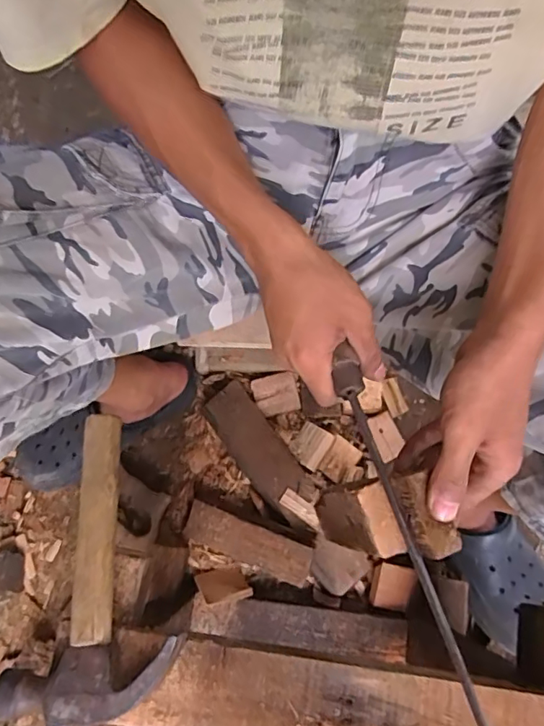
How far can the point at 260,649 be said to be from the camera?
1.290 feet

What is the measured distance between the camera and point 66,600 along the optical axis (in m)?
0.711

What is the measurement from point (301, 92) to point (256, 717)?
0.429 meters

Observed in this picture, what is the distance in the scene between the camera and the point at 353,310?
14.37 inches

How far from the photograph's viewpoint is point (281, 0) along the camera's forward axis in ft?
0.922

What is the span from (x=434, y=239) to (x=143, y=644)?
394 mm

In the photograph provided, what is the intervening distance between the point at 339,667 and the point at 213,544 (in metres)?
0.349

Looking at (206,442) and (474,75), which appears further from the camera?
(206,442)

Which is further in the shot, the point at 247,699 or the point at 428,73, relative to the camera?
the point at 247,699

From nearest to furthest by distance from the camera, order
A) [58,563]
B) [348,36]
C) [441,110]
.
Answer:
1. [348,36]
2. [441,110]
3. [58,563]

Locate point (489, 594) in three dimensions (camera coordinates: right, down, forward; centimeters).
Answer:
(27.9, 29.6, 66.3)

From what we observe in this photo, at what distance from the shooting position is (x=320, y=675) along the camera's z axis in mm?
381

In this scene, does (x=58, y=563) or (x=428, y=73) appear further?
(x=58, y=563)

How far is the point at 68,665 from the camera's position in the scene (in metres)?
0.355

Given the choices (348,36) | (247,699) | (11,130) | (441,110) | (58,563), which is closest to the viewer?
(348,36)

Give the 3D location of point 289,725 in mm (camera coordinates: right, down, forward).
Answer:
(13, 258, 368)

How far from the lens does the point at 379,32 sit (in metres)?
0.287

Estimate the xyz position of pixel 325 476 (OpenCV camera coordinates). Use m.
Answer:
(0.078, 0.168, 0.762)

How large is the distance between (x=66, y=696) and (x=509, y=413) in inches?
13.52

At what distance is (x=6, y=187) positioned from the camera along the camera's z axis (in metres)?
0.369

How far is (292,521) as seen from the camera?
0.706 m

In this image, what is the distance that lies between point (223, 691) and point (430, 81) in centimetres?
43.1

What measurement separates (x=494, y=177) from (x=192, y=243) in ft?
0.874
